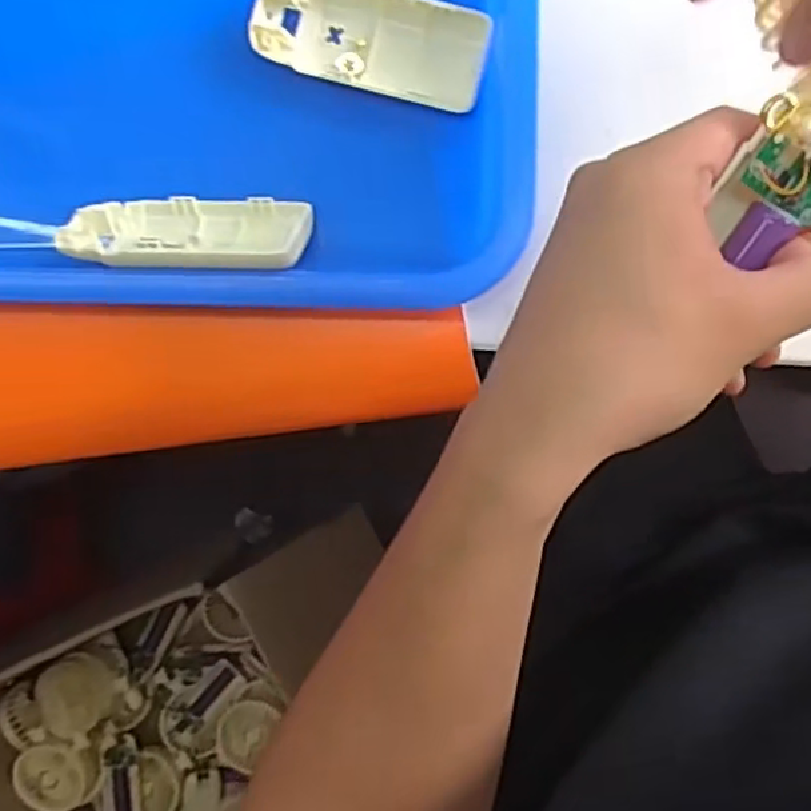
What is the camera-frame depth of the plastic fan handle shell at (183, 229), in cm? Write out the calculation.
Opposite edges: (55, 232), (311, 237)
Actual span across the line of sight ≈ 11.5 cm
Span in the image = √((311 − 55)² + (237 − 232)²) = 256 px
Focal length ≈ 850 px
Depth = focal length × actual span ÷ span in the image = 850 × 11.5 ÷ 256 = 38.2 cm
